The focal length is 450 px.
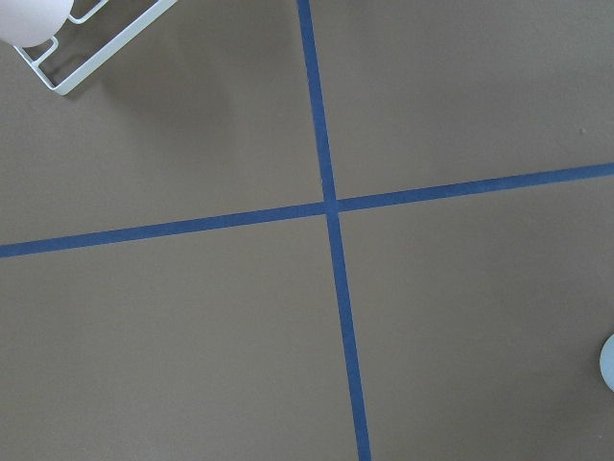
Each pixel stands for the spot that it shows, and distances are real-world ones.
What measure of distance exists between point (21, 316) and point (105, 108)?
18.3cm

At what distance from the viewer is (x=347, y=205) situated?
0.357 meters

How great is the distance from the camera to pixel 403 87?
35.8 cm

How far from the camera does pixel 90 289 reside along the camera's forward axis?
1.184 ft

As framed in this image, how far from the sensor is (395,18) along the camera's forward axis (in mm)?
359

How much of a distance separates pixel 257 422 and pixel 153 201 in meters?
0.196

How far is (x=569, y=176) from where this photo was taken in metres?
0.354

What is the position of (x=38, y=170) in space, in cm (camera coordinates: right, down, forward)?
(-21.9, -5.1, 36.3)

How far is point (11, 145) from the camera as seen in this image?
0.363 metres

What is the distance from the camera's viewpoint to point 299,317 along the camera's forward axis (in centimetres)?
35.7

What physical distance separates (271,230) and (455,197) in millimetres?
149

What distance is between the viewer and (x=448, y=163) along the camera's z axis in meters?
0.356

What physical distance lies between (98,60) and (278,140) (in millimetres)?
159

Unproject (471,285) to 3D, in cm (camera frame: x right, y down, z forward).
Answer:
(13.0, 4.2, 35.5)

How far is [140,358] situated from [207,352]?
5.5 centimetres

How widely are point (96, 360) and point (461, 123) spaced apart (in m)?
0.350

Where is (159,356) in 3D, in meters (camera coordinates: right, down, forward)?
(-0.119, 0.100, 0.359)

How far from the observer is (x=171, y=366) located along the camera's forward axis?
35.9 cm
